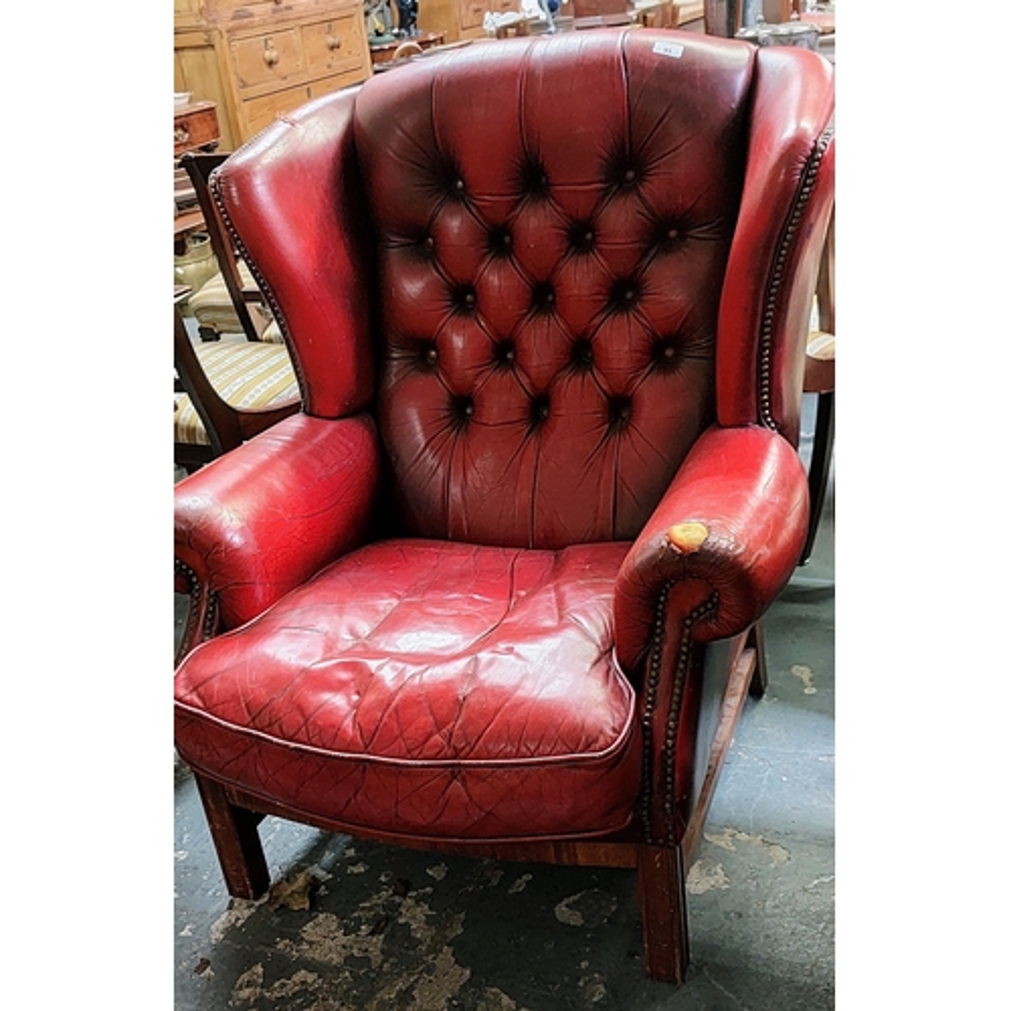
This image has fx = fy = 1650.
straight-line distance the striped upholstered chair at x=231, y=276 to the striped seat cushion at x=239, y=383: 0.31 m
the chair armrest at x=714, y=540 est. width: 0.18 m
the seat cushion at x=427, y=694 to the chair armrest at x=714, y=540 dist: 0.40 m
